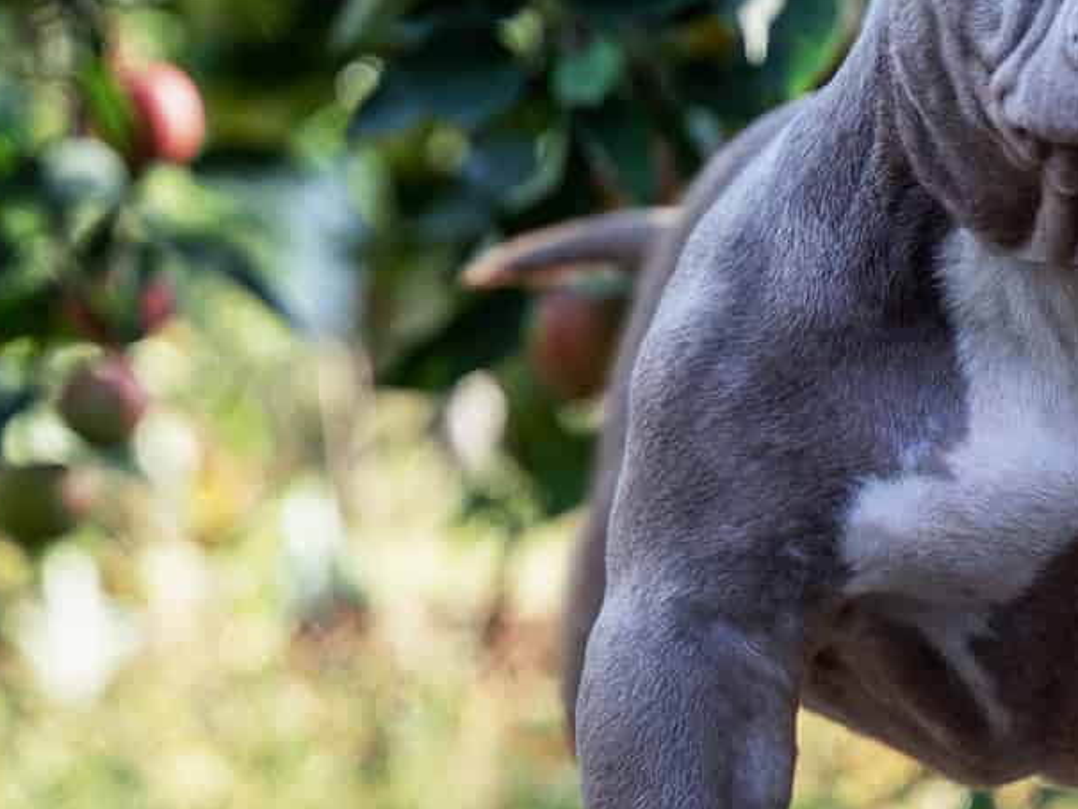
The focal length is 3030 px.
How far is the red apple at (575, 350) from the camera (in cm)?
349.0
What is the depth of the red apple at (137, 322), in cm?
380.3
